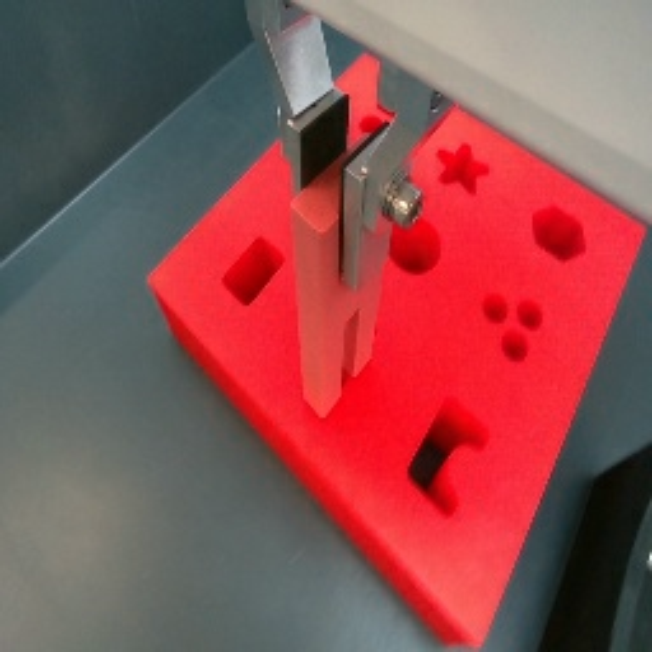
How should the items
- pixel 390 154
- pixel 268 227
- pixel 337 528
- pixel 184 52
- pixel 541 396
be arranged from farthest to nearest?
1. pixel 184 52
2. pixel 268 227
3. pixel 337 528
4. pixel 541 396
5. pixel 390 154

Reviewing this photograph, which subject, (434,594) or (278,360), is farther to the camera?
(278,360)

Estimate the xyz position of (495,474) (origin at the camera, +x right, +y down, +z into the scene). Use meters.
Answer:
(0.087, 0.055, 0.195)

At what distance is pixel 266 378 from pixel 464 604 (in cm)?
12.4

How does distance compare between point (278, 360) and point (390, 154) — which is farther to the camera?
point (278, 360)

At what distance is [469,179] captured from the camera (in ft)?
0.953

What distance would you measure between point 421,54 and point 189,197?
29.6 centimetres

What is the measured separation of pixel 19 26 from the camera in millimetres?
276

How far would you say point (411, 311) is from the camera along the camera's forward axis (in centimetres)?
23.1

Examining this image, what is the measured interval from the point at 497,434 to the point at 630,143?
0.164m

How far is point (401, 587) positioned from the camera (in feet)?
0.671

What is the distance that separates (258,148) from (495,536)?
296mm

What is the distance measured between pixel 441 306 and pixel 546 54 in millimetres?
176

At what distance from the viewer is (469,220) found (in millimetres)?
258

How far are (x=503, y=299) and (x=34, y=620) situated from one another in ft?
0.971

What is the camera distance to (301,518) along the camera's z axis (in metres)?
0.236

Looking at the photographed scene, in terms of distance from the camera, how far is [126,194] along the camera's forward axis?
339 millimetres

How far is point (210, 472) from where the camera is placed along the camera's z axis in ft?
0.807

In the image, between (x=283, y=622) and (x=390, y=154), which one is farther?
(x=283, y=622)

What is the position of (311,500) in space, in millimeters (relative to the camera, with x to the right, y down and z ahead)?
(-4, 79, 240)

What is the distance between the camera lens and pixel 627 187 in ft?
0.199

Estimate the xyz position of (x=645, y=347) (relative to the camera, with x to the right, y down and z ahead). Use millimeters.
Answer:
(232, 12, 279)

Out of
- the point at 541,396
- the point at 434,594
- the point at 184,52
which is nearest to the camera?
the point at 434,594
